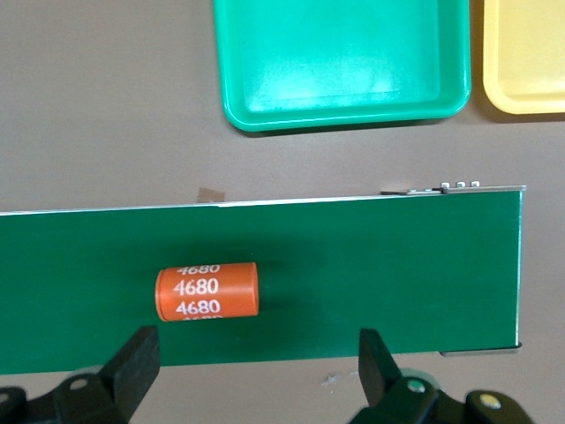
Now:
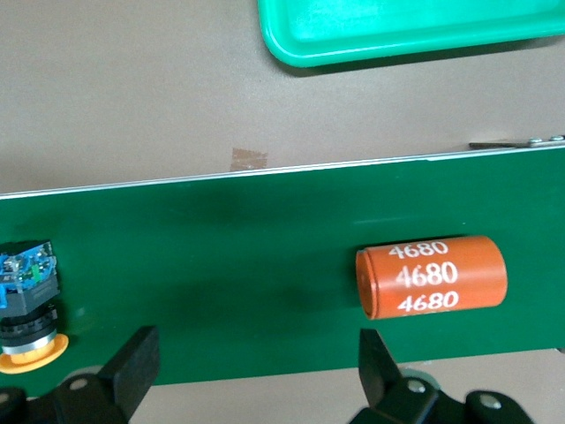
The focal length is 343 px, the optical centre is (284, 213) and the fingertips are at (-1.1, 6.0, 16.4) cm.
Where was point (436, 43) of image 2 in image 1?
[351, 119]
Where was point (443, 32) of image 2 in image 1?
[354, 112]
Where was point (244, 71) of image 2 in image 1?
[210, 131]
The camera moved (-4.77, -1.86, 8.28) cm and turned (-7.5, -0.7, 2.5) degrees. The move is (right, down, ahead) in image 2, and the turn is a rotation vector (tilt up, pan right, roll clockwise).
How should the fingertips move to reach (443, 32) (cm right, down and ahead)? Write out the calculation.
In image 1: (354, 112)
Lens distortion: small
Without the rotation = (354, 112) rotated by (7.5, 0.7, -2.5) degrees = (356, 57)
Parallax in x = 356 - 443 = -87 px
Pixels from centre = 356 - 284 = 72 px
Depth = (focal length * move right - pixels from centre * move ahead) / parallax = (343 * (-4.77) - 72 * 8.28) / (-87) = (-1636.11 - 596.16) / (-87) = -2232.27 / (-87) = 25.7 cm
Right of the camera ≈ 12.1 cm
Down from the camera ≈ -13.8 cm
From the fingertips = (right, down, depth) - fingertips = (12.1, -13.8, 25.7) - (-1.1, 6.0, 16.4) = (13.2, -19.8, 9.3) cm
Between the fingers? no
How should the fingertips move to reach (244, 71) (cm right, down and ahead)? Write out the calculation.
In image 1: (210, 131)
Lens distortion: small
Without the rotation = (210, 131) rotated by (7.5, 0.7, -2.5) degrees = (207, 85)
Parallax in x = 207 - 244 = -37 px
Pixels from centre = 207 - 284 = -77 px
Depth = (focal length * move right - pixels from centre * move ahead) / parallax = (343 * (-4.77) - (-77) * 8.28) / (-37) = (-1636.11 - (-637.56)) / (-37) = -998.55 / (-37) = 27.0 cm
Right of the camera = (x - centre x) * depth / focal length = (244 - 284) * 27.0 / 343 = -3.1 cm
Down from the camera = (y - centre y) * depth / focal length = (71 - 213) * 27.0 / 343 = -11.2 cm
From the fingertips = (right, down, depth) - fingertips = (-3.1, -11.2, 27.0) - (-1.1, 6.0, 16.4) = (-2.0, -17.2, 10.6) cm
Between the fingers? no
